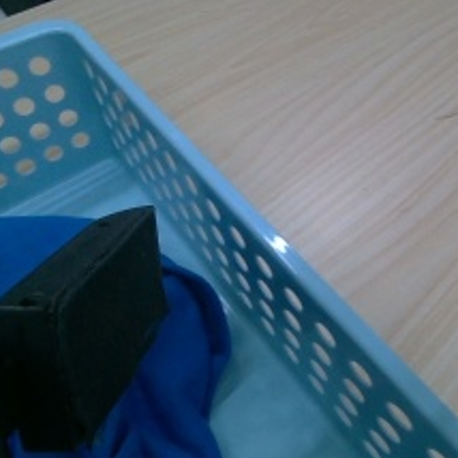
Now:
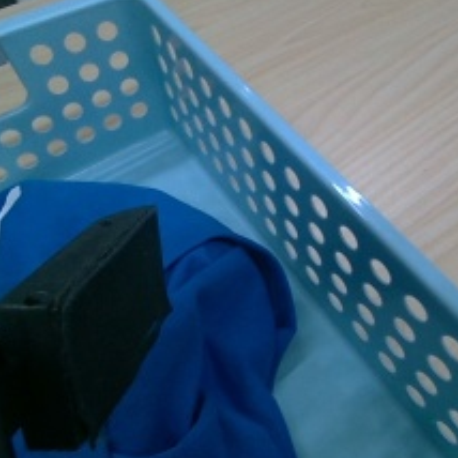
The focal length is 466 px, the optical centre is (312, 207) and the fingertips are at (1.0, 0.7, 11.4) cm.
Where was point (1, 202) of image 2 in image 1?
out of view
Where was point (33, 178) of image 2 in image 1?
out of view
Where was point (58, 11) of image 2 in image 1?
out of view
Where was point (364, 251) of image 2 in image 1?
[279, 281]
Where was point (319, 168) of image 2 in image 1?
[234, 200]
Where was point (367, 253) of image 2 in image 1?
[281, 283]
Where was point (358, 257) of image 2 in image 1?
[275, 286]
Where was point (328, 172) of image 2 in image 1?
[243, 204]
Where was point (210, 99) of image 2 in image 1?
[140, 132]
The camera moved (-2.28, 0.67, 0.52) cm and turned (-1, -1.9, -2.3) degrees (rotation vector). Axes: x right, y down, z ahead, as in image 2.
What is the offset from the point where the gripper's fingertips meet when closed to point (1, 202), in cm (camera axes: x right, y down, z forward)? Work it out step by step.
In image 1: out of view, so can't triangulate
Depth by eye ≈ 19.0 cm
Right of the camera = (x - centre x) × depth / focal length = (1 - 312) × 19.0 / 466 = -12.7 cm
Down from the camera = (y - centre y) × depth / focal length = (202 - 207) × 19.0 / 466 = -0.2 cm
From the fingertips = (right, down, depth) - fingertips = (-12.7, -0.2, 19.0) - (1.0, 0.7, 11.4) = (-13.7, -0.9, 7.6) cm
Between the fingers? no
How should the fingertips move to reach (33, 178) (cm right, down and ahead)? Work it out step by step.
In image 1: out of view, so can't triangulate
Depth by eye ≈ 23.6 cm
Right of the camera ≈ -14.3 cm
Down from the camera ≈ -1.5 cm
From the fingertips = (right, down, depth) - fingertips = (-14.3, -1.5, 23.6) - (1.0, 0.7, 11.4) = (-15.3, -2.2, 12.2) cm
Between the fingers? no
